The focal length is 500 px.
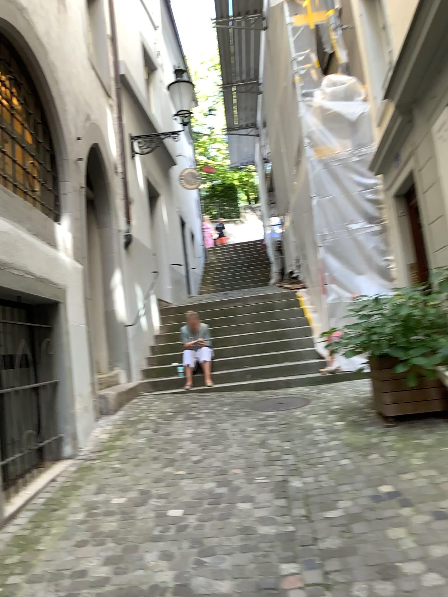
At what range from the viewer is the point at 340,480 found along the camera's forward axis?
10.4ft

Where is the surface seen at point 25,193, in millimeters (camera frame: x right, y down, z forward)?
(-1722, -893, 4305)

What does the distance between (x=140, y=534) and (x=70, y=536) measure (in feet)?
1.38

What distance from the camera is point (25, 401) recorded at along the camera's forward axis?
410 cm

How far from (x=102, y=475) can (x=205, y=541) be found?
58.6 inches

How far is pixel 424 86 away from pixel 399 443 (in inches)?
115

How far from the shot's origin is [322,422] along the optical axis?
4488 millimetres

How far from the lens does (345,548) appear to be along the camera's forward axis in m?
2.38

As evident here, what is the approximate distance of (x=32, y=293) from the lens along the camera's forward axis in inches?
161

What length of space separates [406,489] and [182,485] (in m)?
1.48

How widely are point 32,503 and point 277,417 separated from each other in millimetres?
2372

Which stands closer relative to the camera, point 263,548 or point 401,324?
point 263,548

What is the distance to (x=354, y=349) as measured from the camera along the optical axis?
13.3 ft

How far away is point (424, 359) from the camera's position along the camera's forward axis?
396 centimetres

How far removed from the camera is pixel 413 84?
13.7ft

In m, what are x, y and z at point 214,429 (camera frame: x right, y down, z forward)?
(-0.10, 1.27, 4.79)

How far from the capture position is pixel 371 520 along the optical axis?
8.51 feet

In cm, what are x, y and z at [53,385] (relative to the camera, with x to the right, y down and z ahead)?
(-155, 80, 452)

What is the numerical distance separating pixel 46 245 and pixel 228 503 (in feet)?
9.31
